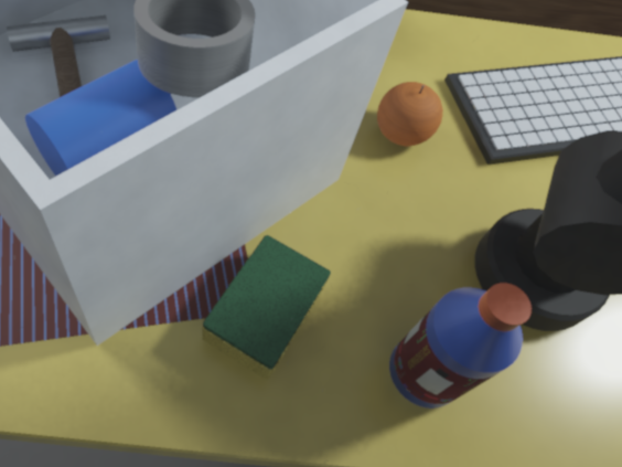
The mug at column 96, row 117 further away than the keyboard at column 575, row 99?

nope

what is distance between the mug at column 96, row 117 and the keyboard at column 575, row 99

approximately 56.0 centimetres

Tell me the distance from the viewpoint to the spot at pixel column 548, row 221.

approximately 48.1 centimetres

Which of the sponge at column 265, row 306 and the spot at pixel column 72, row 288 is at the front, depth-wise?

the spot at pixel column 72, row 288

